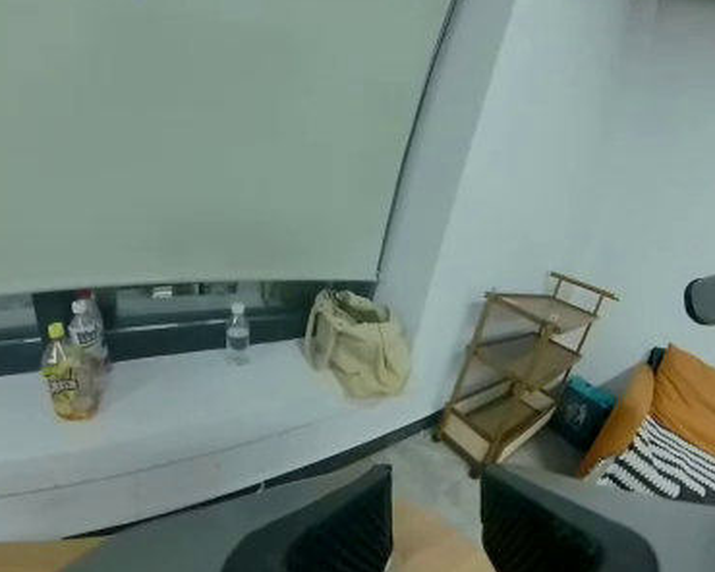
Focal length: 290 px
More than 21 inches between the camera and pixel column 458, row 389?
Yes.
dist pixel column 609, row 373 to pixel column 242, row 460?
Roughly 68.1 inches.
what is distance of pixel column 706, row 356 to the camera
Roughly 29.0 inches.
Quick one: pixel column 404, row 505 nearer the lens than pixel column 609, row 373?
Yes.
